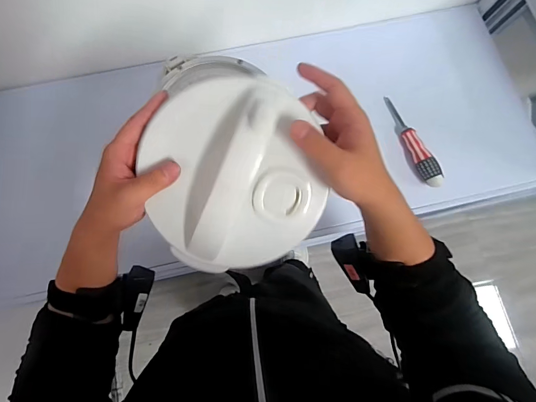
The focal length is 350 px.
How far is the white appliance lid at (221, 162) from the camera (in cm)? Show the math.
Endpoints: (231, 76), (231, 269)
Physical size ≈ 20.0 cm
Apparent size = 269 - 76 = 193 px
Distance from the camera = focal length * physical size / apparent size = 350 * 20.0 / 193 = 36.3 cm
